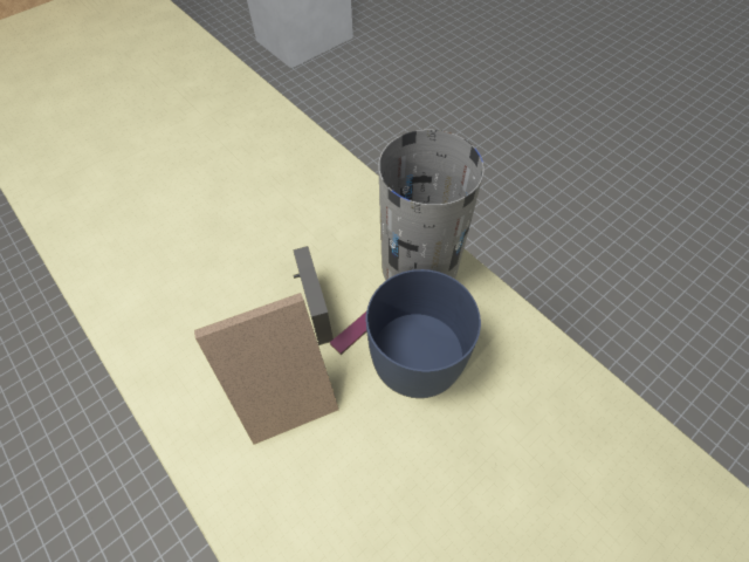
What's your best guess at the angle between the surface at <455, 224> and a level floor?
89 deg
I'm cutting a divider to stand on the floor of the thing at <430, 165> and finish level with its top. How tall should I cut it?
8.3 in
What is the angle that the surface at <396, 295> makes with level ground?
88 deg
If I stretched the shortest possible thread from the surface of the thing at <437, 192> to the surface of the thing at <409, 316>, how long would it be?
0.7 in
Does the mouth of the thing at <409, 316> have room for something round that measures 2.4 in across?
yes
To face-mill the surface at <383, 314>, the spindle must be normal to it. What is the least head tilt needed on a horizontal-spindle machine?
4 deg
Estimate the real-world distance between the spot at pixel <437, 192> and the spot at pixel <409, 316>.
7.1 in
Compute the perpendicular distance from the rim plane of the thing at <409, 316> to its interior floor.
4.2 in
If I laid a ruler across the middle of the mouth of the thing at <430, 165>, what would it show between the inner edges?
4.7 in
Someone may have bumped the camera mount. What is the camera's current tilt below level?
58 deg
